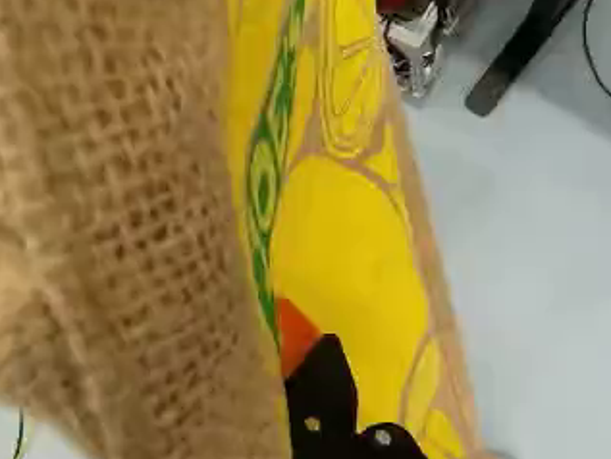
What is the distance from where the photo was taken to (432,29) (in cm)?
88.6

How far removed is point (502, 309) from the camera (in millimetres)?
1159

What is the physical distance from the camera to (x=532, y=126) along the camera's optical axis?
1.150 m

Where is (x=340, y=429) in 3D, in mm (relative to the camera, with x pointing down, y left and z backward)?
(57, -10, -130)

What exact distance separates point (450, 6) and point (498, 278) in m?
0.637

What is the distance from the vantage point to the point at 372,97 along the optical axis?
0.765 feet

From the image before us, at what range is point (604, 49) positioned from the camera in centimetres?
111.1

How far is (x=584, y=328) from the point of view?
110.8cm

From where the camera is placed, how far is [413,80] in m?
1.080

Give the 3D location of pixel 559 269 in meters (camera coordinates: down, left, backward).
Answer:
(0.095, -0.599, -1.126)

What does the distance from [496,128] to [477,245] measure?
0.963 feet

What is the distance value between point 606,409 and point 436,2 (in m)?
0.972

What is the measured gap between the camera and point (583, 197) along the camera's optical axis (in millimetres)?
1117

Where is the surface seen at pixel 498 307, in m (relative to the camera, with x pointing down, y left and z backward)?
(0.194, -0.472, -1.162)

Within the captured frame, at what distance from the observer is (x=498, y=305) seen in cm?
116.2
